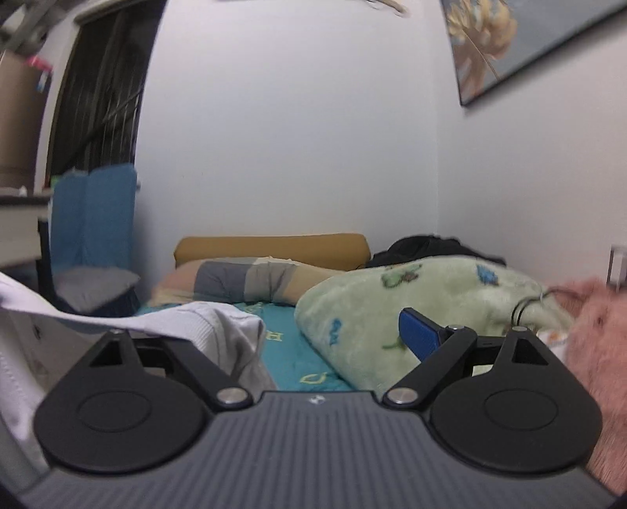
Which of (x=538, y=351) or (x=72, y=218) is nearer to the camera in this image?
(x=538, y=351)

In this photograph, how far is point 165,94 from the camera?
1.23 metres

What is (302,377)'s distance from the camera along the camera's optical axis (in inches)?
19.17

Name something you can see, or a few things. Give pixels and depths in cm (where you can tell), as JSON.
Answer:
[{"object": "striped pillow", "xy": [255, 280], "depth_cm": 88.1}, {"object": "pale green blanket", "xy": [412, 289], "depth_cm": 44.4}, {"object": "tan headboard", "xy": [274, 244], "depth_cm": 121.6}, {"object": "dark cable", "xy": [523, 307]}, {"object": "pink fluffy blanket", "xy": [595, 345]}]

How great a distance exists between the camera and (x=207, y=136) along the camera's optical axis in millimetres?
1257

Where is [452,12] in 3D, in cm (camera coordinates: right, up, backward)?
(58.6, 101.1, -86.7)

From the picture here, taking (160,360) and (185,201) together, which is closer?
(160,360)

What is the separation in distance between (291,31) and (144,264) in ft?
4.68

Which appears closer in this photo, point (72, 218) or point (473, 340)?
point (473, 340)

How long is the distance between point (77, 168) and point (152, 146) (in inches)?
26.60

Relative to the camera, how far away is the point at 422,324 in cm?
11.1

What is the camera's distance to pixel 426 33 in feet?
3.98

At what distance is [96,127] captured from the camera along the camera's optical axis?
1.29 meters

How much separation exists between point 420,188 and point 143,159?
1.39 meters

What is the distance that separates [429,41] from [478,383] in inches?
66.78

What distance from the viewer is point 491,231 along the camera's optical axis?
0.89m

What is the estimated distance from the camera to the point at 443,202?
1.27 meters

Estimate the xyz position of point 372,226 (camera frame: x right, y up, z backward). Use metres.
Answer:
(0.250, 0.076, -1.319)
